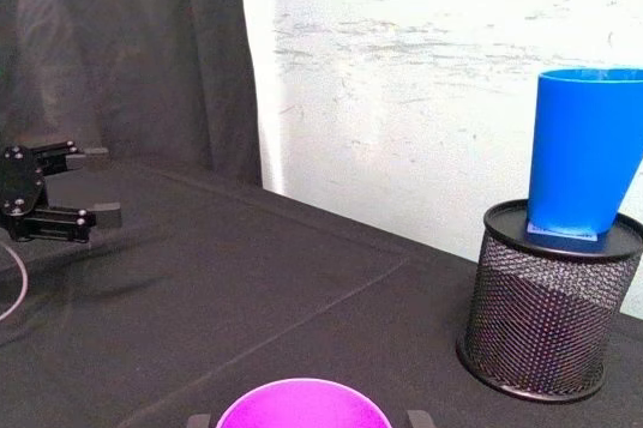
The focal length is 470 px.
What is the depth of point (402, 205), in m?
0.821
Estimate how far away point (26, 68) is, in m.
0.705
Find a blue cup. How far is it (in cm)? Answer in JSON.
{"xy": [595, 114], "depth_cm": 22.7}
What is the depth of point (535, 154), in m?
0.263
